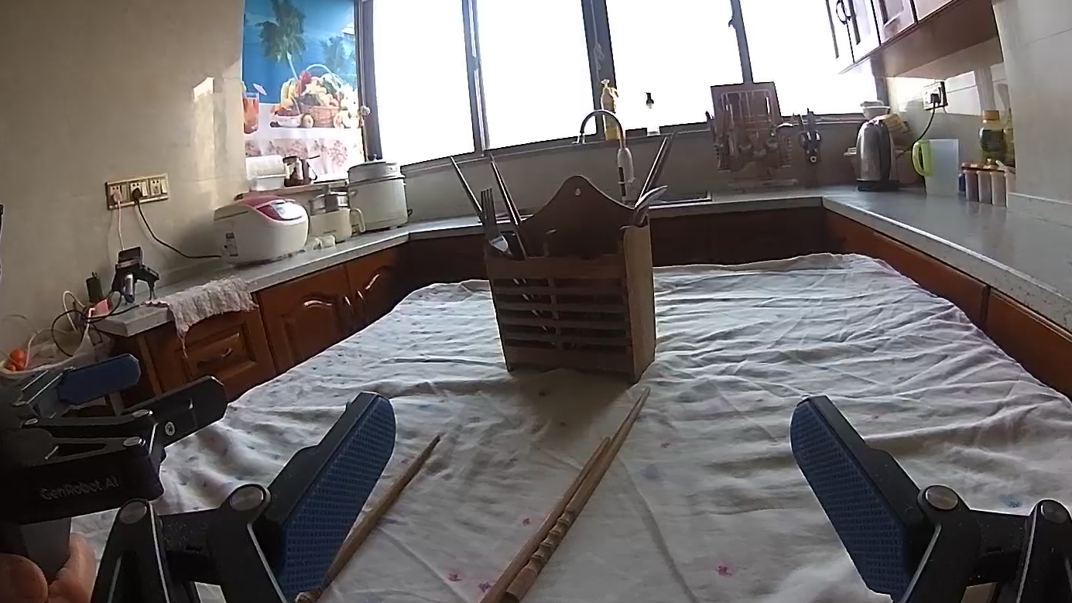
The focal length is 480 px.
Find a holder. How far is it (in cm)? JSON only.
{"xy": [577, 300], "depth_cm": 42.6}
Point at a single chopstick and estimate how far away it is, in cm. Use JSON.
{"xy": [383, 509], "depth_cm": 25.3}
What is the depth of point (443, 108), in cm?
235.6
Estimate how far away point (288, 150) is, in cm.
183.8
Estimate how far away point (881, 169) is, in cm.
126.8
